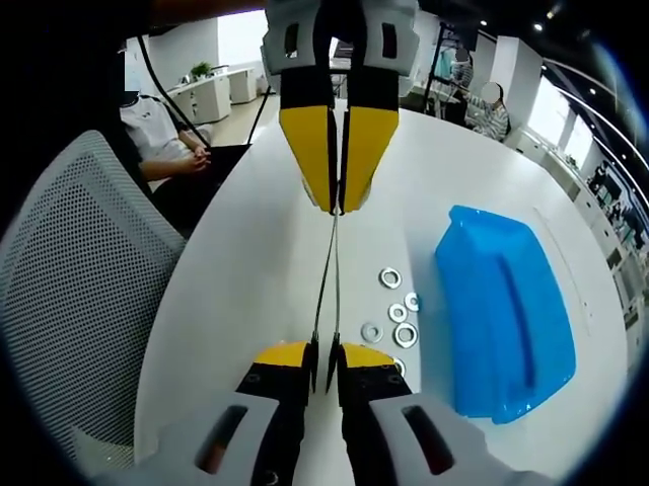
Which is farther from the spot the photo was taken from, point (340,368) or point (247,207)?
Point (247,207).
depth from camera for point (431,321)
No need to be exact.
0.15 metres.
What depth does the camera see point (332,181) at? No need to be exact.
0.09 metres.
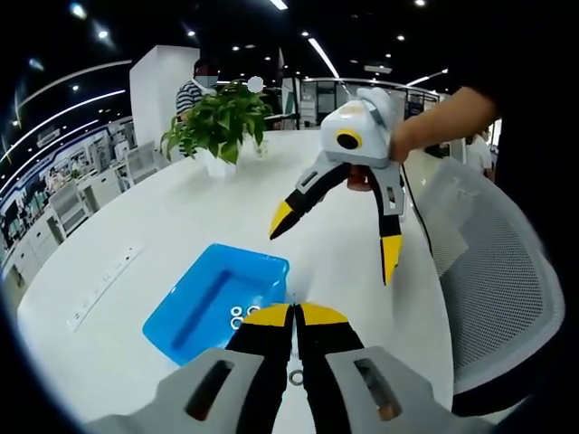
Which is farther from the spot the photo was taken from, point (365,302) or point (278,322)?
Point (365,302).
depth from camera for the container seen at (209,303)
No need to be exact.
0.23 metres.
What depth does the camera see point (394,138) at? No need to be exact.
0.20 metres.
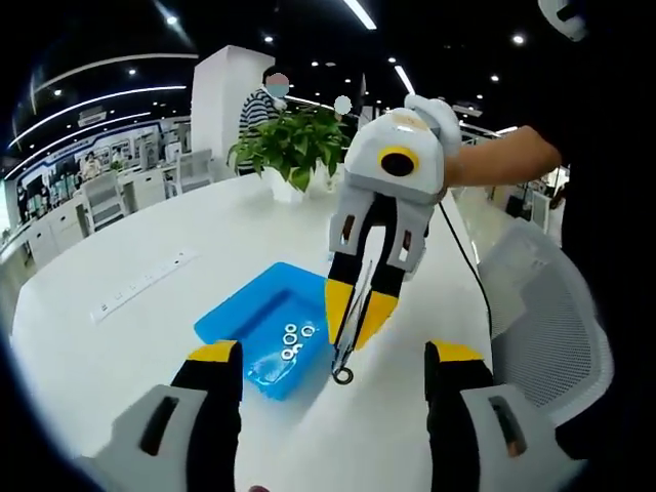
Which is farther from the spot the photo was taken from, point (449,150) or point (484,219)?
Point (484,219).
depth from camera for the container seen at (241,313)
No need to be exact.
0.26 metres.
What depth does the camera see point (170,152) at? No need to be exact.
2.36 metres.
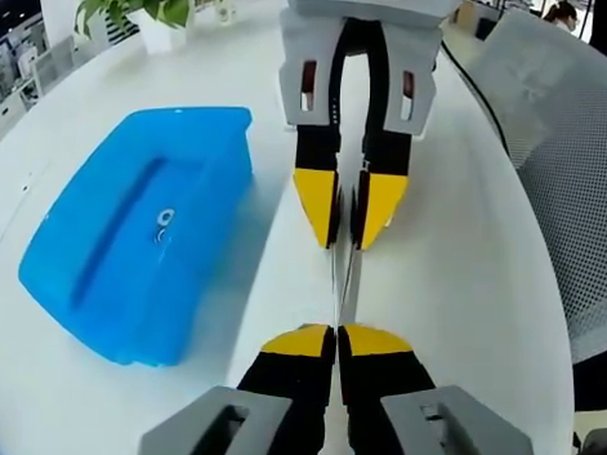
Which is farther from the spot the photo was taken from, the container seen at (111,304) or point (443,145)?
Point (443,145).
depth from camera for the tweezers seen at (347,279)
No need to be exact.
0.15 metres.
What depth does the camera see point (235,99) at? No need to be exact.
0.29 metres.
